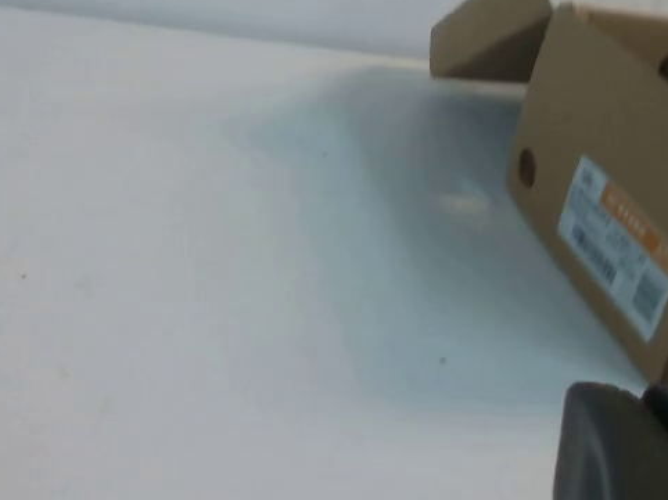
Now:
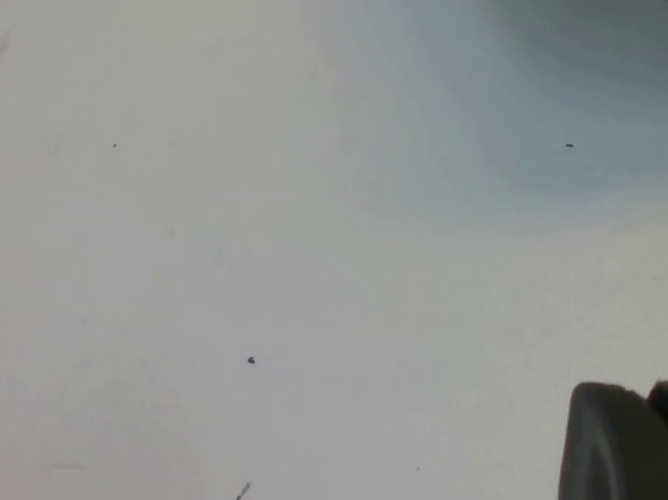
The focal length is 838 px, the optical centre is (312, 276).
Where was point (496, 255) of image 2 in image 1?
[364, 456]
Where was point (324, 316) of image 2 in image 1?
[199, 488]
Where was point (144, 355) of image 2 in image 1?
[16, 499]
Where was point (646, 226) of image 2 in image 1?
[496, 452]
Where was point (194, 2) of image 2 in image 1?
[131, 155]
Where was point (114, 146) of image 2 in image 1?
[27, 279]
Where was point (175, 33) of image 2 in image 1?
[107, 181]
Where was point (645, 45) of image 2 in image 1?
[518, 284]
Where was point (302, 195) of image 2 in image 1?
[199, 363]
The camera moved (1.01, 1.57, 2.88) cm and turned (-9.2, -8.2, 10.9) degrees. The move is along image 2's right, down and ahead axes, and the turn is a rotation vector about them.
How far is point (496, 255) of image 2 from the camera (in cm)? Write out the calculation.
Same point in image 1: (364, 456)
Lens distortion: small
Without the rotation = (364, 456) rotated by (9.2, 8.2, -10.9) degrees = (504, 297)
Shift in y = 297 - 255 = 42 px
Pixels from centre = 297 - 276 = 21 px
Depth = (focal length * move down - pixels from centre * move ahead) / shift = (838 * 1.57 - 21 * 2.88) / 42 = (1315.66 - 60.48) / 42 = 1255.18 / 42 = 29.9 cm
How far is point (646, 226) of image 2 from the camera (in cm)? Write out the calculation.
Same point in image 1: (496, 452)
Lens distortion: small
Without the rotation = (496, 452) rotated by (9.2, 8.2, -10.9) degrees = (640, 270)
Shift in y = 270 - 226 = 44 px
Pixels from centre = 270 - 276 = -6 px
Depth = (focal length * move down - pixels from centre * move ahead) / shift = (838 * 1.57 - (-6) * 2.88) / 44 = (1315.66 - (-17.28)) / 44 = 1332.94 / 44 = 30.3 cm
